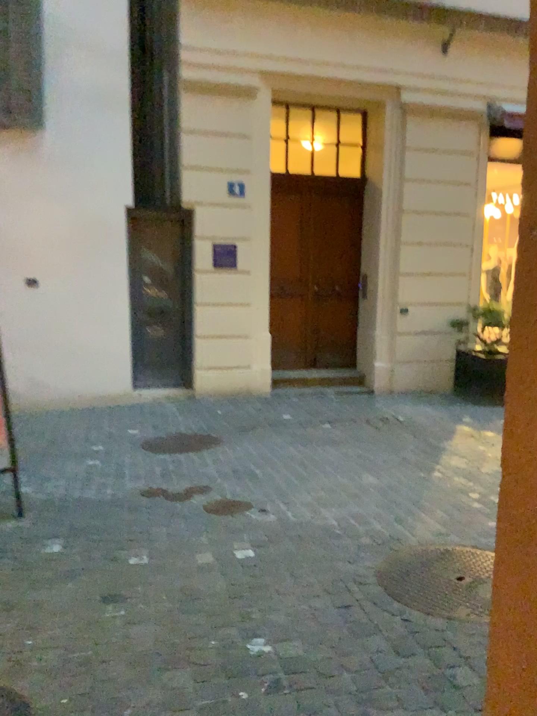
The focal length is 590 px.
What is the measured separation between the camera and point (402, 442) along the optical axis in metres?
4.94

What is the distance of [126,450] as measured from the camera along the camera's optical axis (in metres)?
4.77

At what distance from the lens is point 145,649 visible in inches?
82.0

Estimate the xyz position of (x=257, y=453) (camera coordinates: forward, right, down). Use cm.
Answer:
(461, -8, 80)

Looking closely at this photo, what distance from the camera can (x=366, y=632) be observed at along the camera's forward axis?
2.17m

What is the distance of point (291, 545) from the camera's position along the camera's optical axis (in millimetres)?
2928

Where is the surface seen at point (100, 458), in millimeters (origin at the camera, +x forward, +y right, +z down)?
(4555, -1280, 834)

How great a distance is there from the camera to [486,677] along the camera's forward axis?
1.00 meters

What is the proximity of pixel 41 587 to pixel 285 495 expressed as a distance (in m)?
1.56

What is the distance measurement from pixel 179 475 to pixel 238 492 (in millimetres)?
556

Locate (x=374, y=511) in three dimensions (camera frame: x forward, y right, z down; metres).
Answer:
(3.36, 0.61, 0.92)

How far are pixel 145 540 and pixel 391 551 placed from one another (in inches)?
48.5

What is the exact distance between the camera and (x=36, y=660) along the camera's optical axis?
2.03 meters

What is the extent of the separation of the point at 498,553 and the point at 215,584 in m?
1.80

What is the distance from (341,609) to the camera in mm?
2328

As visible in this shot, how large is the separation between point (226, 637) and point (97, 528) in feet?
4.28

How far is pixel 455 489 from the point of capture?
3711mm
